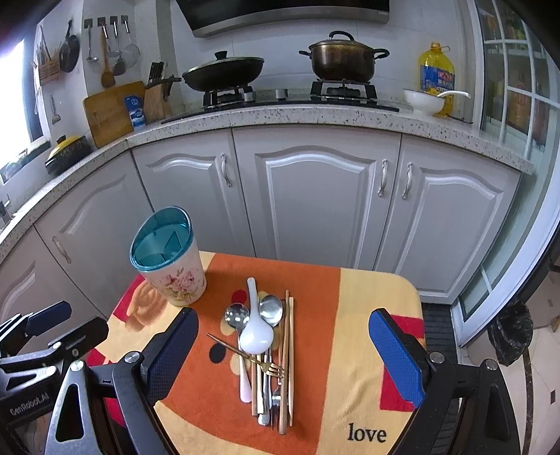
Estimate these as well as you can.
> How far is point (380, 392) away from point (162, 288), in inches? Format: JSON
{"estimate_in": 14.4}
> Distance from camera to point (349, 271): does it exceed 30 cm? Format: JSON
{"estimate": true}
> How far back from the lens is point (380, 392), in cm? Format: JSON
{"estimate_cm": 21.4}
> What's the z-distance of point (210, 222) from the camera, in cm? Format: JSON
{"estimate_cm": 80.5}
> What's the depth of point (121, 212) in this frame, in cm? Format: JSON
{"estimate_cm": 67.9}
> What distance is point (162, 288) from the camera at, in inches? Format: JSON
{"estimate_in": 12.3}
